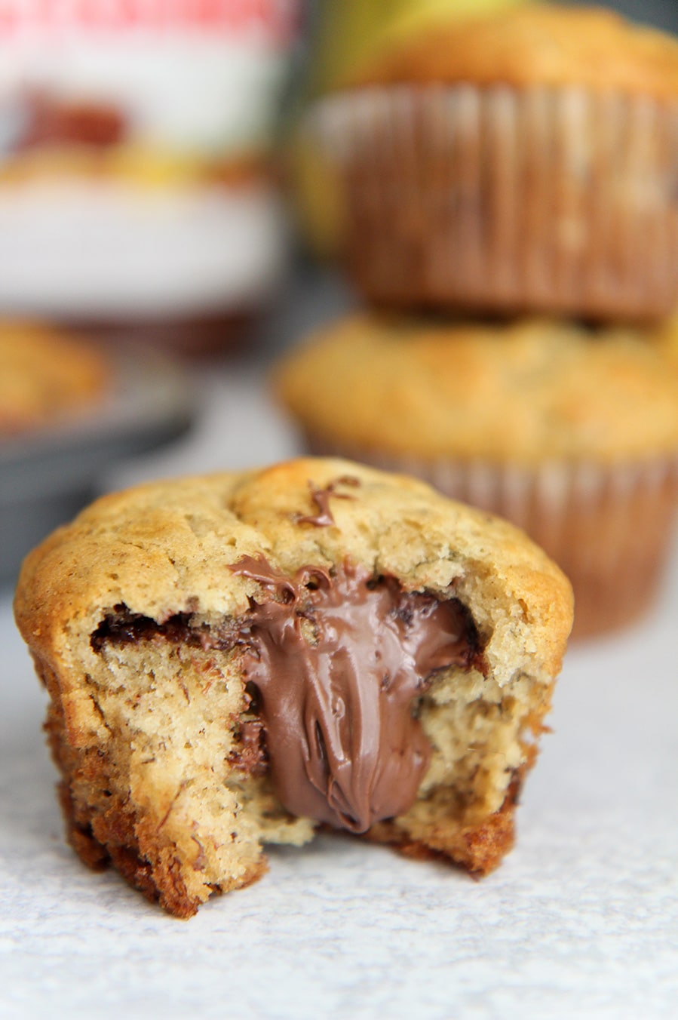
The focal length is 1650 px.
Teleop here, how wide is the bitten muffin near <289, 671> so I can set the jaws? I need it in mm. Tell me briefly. About 64 mm.
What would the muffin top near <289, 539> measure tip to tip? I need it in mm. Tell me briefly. It measures roughly 66 mm.
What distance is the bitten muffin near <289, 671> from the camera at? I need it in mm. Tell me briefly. Roughly 202 mm.
